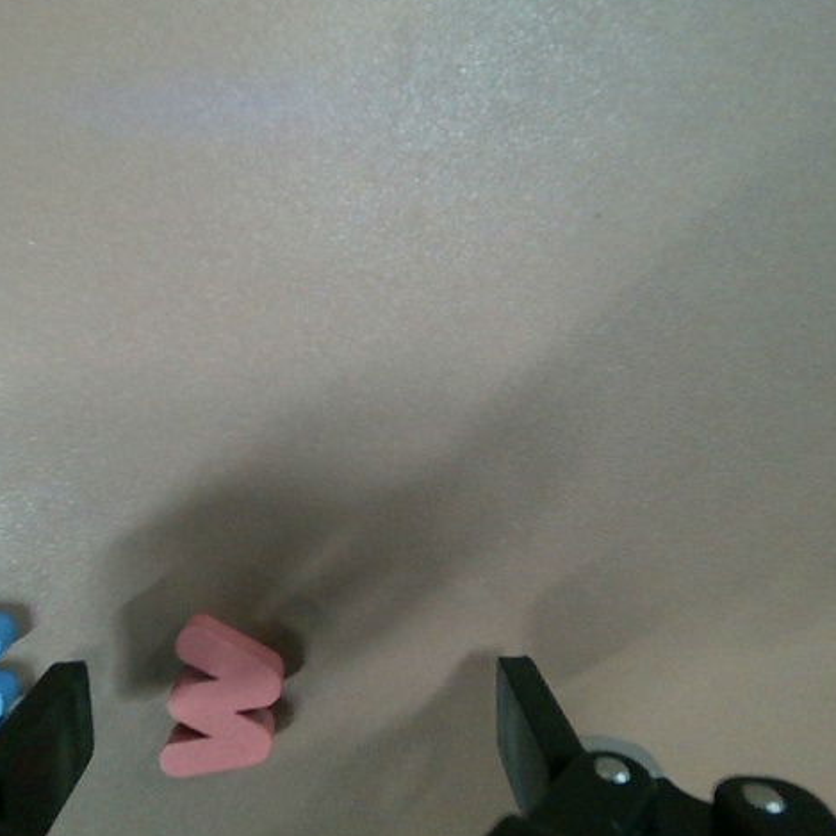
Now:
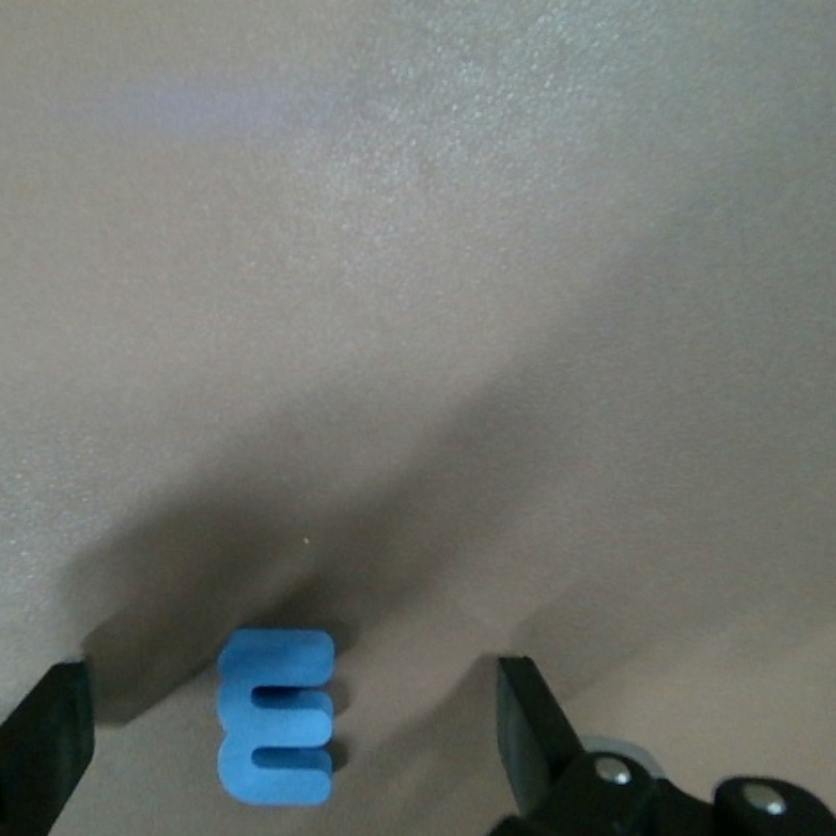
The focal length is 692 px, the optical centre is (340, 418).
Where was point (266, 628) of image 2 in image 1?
out of view
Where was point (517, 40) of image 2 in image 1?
[158, 54]
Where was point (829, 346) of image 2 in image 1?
[475, 347]
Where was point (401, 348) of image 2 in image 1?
[63, 346]
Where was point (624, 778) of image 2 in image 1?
on the gripper
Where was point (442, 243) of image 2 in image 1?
[97, 247]
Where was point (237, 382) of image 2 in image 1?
out of view
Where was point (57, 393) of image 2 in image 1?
out of view
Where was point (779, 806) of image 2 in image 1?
on the gripper
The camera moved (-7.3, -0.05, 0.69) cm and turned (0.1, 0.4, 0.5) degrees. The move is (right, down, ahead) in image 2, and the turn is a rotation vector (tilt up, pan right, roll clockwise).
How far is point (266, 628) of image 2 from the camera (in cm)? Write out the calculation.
Same point in image 1: out of view, so can't triangulate
Estimated depth ≈ 14.9 cm
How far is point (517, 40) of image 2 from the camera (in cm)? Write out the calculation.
Same point in image 1: (158, 54)
Lens distortion: small
Without the rotation = (158, 54) rotated by (-0.1, -0.4, -0.5) degrees = (150, 56)
Parallax in x = 150 − 517 = -367 px
Pixels from centre = 150 − 340 = -190 px
Depth = (focal length × move right − pixels from centre × move ahead) / parallax = (692 × (-7.3) − (-190) × 0.69) / (-367) = (-5051.6 − (-131.1)) / (-367) = -4920.5 / (-367) = 13.4 cm
